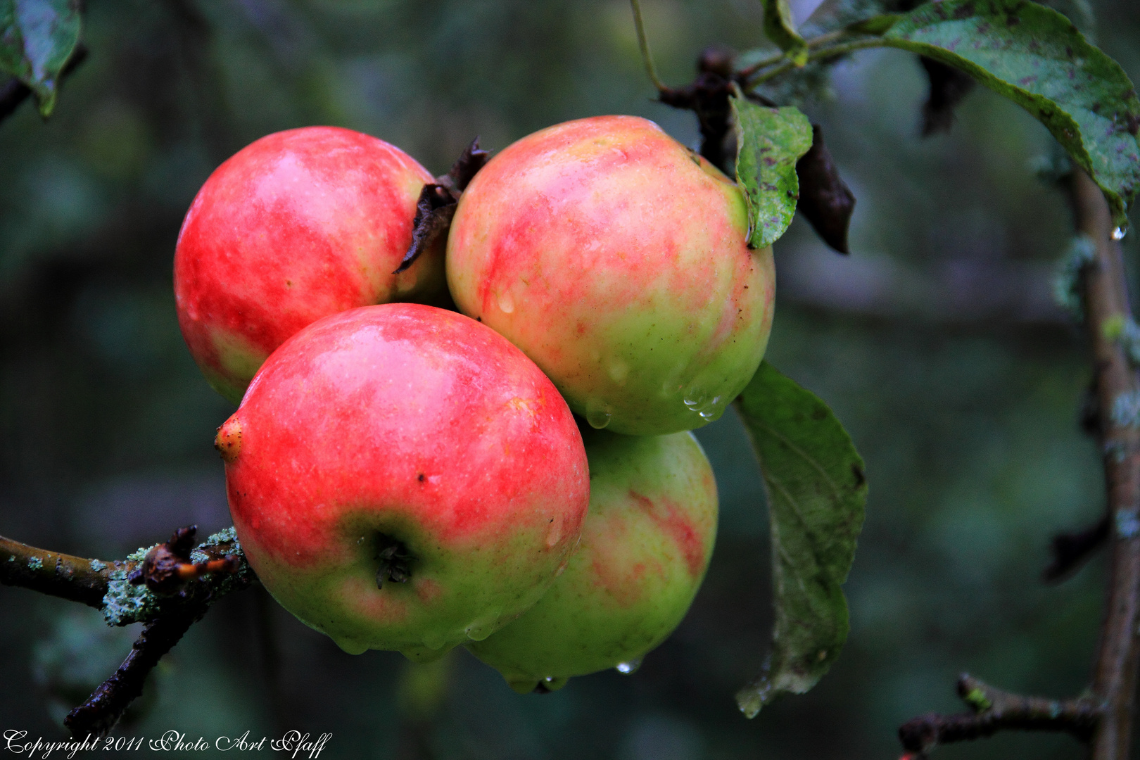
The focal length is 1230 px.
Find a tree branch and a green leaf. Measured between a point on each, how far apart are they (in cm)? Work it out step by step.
Tree branch: at (998, 717), depth ≈ 28.4 cm
Green leaf: at (801, 529), depth ≈ 30.7 cm
Difference across the image ≈ 5.8 cm
Depth difference = 30.7 - 28.4 = 2.3 cm
Total distance = sqrt(difference across the image^2 + depth difference^2) = sqrt(5.8^2 + 2.3^2) = 6.2 cm
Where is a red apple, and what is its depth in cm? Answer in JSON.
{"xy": [404, 478], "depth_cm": 21.5}
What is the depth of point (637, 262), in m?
0.241
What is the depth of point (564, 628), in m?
0.267
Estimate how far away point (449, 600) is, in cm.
22.4
